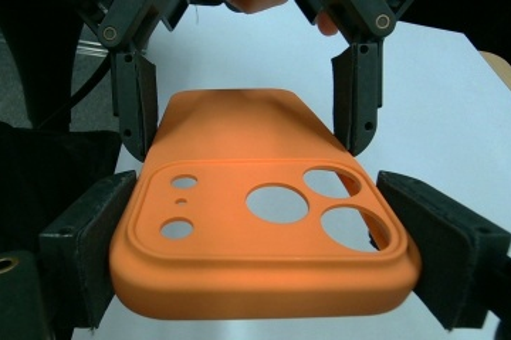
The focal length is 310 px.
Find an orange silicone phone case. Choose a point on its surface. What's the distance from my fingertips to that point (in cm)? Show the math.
Where the fingertips would meet: pixel (253, 187), depth ≈ 11.2 cm
Orange silicone phone case: pixel (243, 267), depth ≈ 6.2 cm
Ahead = object depth − fingertip depth = 6.2 − 11.2 = -5.0 cm
Right of the fingertips ≈ -0.6 cm
Down from the fingertips ≈ 1.3 cm
Total distance = √(ahead² + right² + down²) = √((-5.0)² + (-0.6)² + 1.3²) = 5.2 cm
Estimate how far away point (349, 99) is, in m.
0.118
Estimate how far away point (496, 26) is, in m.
1.174
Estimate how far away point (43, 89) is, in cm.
43.0
